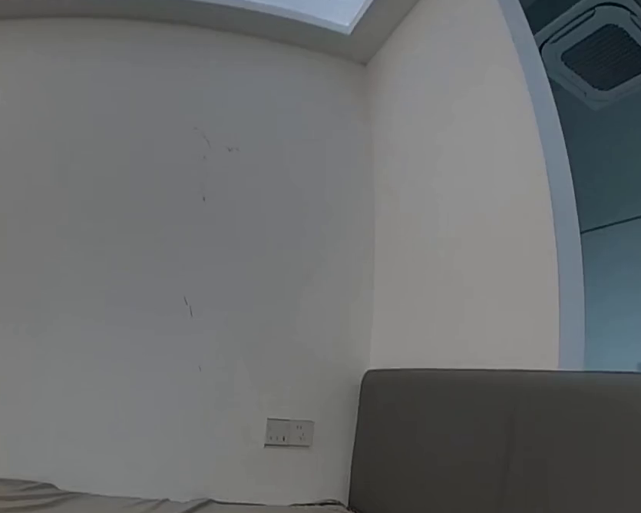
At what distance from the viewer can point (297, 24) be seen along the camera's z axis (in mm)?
1766

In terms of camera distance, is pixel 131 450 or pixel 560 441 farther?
pixel 131 450

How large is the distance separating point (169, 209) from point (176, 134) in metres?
0.304

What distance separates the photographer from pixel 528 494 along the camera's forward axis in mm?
762

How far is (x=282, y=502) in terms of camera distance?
1.356 meters

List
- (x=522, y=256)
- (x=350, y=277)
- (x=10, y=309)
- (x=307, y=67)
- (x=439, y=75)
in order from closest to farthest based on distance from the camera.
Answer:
1. (x=522, y=256)
2. (x=10, y=309)
3. (x=439, y=75)
4. (x=350, y=277)
5. (x=307, y=67)

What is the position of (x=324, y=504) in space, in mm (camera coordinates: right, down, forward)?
(56, 880, 1421)

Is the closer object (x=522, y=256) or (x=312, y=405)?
(x=522, y=256)

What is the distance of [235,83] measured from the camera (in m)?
1.706

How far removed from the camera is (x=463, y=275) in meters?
1.245

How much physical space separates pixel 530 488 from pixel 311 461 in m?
0.871

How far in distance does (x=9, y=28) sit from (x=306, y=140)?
132.6cm

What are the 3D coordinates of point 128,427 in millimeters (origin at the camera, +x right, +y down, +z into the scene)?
(-603, 535, 1212)

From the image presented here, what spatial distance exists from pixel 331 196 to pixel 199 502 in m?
1.211

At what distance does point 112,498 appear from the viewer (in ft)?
3.575

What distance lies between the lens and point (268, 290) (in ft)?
4.992

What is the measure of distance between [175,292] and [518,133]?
1.146 metres

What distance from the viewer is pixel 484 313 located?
3.720 feet

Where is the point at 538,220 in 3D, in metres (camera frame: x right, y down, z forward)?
(0.533, -0.117, 1.019)

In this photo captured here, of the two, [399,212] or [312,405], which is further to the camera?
[399,212]

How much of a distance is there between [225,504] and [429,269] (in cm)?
101.4

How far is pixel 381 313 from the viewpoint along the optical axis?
1.602 metres

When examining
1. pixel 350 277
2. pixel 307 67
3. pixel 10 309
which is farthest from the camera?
pixel 307 67
